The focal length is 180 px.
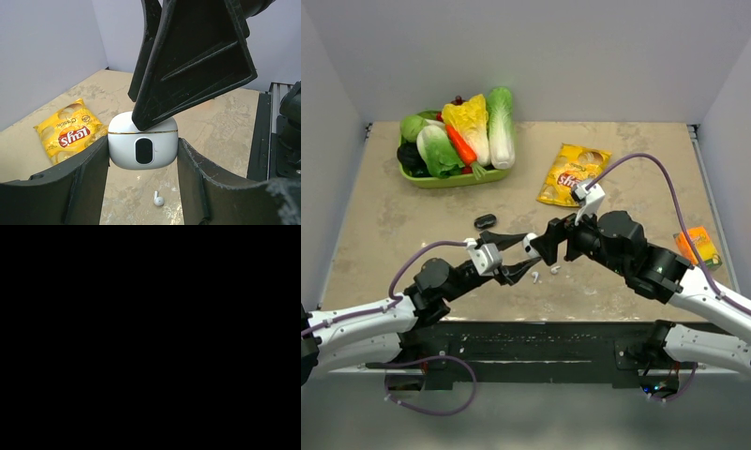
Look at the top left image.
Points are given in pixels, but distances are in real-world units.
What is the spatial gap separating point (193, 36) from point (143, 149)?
8.0cm

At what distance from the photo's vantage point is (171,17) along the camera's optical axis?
97 mm

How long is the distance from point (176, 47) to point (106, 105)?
55.8 centimetres

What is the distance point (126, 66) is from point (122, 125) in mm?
813

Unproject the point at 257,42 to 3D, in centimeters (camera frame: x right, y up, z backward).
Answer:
(33.0, 22.9, -57.9)

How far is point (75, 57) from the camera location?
2.525 ft

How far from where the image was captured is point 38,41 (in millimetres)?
628

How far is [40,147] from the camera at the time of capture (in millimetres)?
500

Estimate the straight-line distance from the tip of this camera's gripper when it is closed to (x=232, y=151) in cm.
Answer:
34.0

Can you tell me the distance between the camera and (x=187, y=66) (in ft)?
0.36

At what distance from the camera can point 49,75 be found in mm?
687

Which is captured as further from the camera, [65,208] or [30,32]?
[30,32]

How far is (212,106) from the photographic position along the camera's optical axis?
570 millimetres

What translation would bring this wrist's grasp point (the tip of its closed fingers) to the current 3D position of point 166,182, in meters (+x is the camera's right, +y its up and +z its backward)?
(0.034, -0.117, -0.230)

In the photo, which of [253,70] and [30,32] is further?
[30,32]

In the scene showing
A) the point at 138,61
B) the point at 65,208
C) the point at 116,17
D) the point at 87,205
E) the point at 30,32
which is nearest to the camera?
the point at 65,208

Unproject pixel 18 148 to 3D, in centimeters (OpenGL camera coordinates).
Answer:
(-37.9, -9.7, -50.7)

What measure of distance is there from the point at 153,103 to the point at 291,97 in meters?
0.34

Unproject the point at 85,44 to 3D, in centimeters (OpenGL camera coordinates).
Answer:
(-29.9, 30.5, -80.0)

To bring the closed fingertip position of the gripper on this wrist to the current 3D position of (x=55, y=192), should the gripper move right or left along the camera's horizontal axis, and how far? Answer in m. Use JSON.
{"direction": "left", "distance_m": 0.025}

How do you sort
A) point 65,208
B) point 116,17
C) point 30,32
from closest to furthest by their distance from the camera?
point 65,208, point 30,32, point 116,17

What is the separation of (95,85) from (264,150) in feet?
2.13

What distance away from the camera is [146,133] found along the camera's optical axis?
12.9 centimetres

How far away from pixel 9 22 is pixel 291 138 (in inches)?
32.01

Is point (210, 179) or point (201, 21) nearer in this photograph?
point (210, 179)

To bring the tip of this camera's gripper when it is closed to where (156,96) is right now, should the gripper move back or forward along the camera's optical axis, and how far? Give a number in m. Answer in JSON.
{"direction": "back", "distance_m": 0.031}

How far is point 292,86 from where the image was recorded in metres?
0.60
